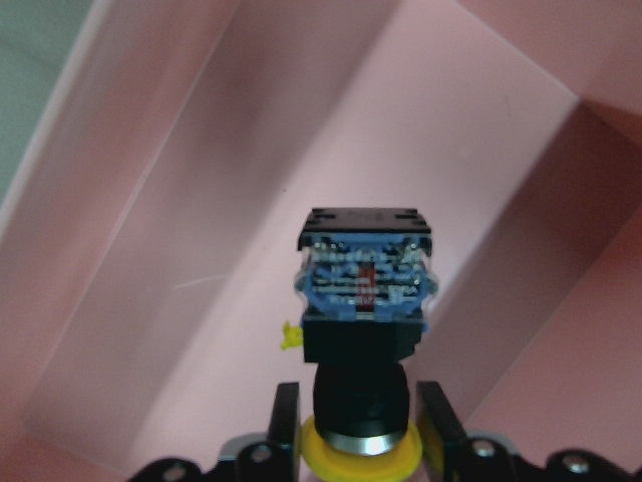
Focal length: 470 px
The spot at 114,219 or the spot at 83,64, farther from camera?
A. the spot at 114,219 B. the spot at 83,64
A.
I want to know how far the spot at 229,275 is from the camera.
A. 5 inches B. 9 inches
B.
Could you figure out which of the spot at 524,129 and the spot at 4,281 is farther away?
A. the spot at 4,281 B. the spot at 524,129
B.
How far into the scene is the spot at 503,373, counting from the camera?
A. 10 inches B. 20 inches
A.
